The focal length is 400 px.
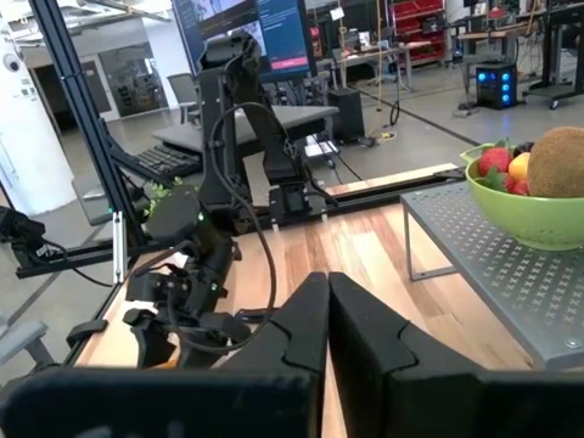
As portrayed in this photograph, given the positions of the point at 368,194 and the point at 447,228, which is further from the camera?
the point at 368,194

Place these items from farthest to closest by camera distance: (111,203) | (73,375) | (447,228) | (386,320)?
1. (111,203)
2. (447,228)
3. (386,320)
4. (73,375)

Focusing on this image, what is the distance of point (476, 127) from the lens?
4.25 metres

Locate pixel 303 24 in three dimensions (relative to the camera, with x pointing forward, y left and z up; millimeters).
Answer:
(979, -29, 481)

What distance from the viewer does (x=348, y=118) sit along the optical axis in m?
4.54

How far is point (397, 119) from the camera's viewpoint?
502.2 centimetres

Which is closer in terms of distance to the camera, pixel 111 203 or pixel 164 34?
pixel 111 203

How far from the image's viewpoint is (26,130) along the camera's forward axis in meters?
3.60

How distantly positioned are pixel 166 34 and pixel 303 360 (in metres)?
5.07

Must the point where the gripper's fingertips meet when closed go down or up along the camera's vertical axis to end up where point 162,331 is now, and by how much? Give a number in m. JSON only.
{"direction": "down", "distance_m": 0.122}

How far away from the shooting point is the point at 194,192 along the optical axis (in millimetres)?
470

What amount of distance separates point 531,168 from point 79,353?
635mm

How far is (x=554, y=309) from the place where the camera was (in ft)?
0.99

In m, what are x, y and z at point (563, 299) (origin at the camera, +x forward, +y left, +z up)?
(0.310, -0.215, -0.064)

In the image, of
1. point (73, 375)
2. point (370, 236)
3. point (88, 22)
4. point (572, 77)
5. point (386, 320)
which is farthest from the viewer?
point (572, 77)

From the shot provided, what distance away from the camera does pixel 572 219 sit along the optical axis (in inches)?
12.69

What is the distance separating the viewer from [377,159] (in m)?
3.89

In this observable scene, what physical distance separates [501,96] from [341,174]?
2431mm

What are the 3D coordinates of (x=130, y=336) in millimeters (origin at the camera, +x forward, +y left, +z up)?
(608, 249, -181)

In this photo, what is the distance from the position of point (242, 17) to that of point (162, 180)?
0.64 m

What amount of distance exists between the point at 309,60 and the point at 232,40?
45.5 centimetres

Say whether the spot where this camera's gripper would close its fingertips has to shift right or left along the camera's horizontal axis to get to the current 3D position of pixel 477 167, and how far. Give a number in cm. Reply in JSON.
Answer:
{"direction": "right", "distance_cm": 18.2}

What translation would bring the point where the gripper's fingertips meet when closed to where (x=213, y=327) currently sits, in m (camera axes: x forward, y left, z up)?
(0.309, 0.093, -0.096)

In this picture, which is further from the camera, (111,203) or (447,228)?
(111,203)

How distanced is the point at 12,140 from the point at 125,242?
3606 mm

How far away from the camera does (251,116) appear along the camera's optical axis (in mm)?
694

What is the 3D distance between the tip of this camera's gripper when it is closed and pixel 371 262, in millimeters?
579
